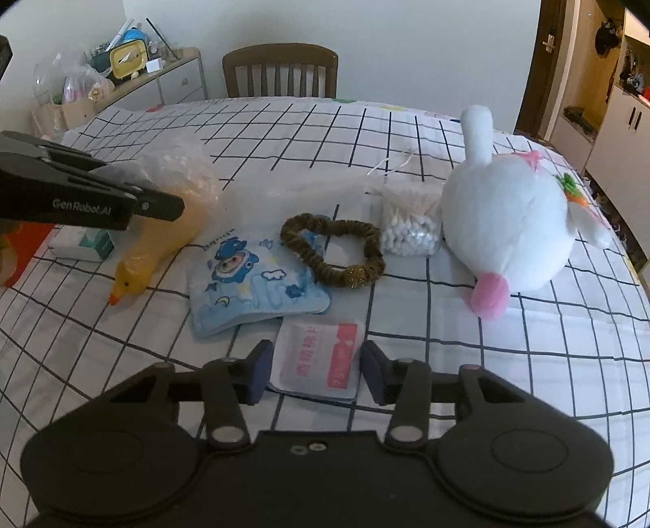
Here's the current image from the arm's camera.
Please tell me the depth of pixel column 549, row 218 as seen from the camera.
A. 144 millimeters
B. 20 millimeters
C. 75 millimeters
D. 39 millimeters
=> A
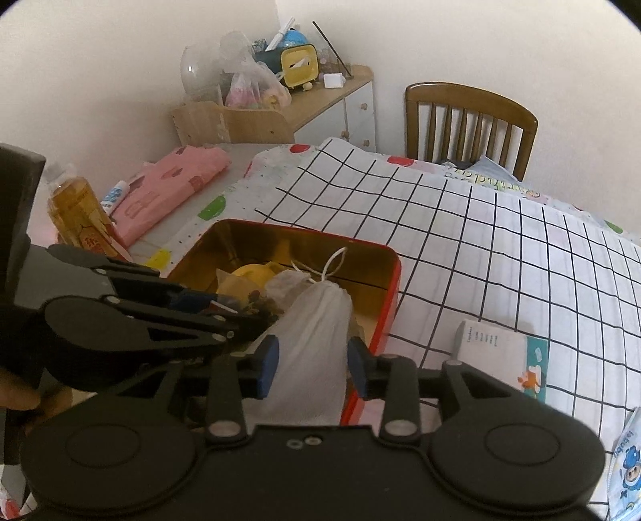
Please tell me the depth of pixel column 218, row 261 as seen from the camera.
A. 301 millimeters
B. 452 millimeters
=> A
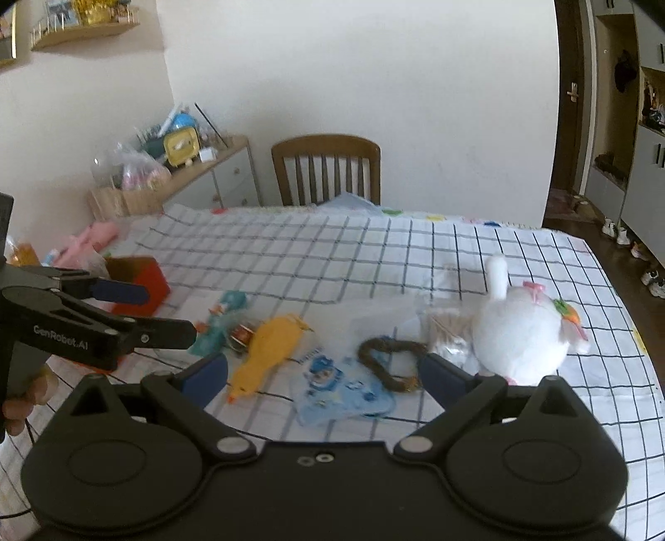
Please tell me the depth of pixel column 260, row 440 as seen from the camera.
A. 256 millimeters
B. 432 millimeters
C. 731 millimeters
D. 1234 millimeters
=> A
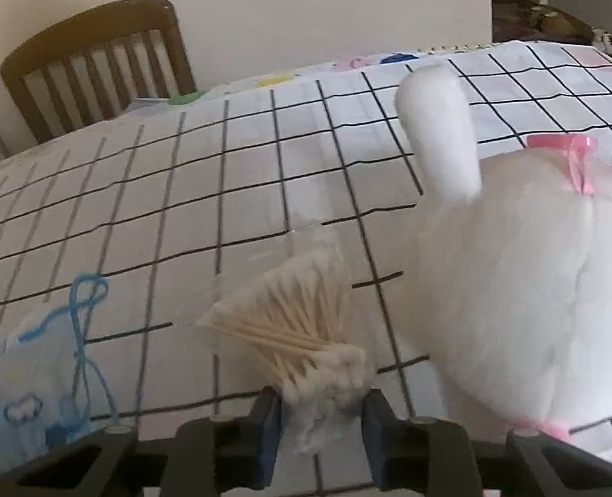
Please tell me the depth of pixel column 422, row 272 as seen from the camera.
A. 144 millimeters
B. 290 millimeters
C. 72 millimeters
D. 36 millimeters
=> A
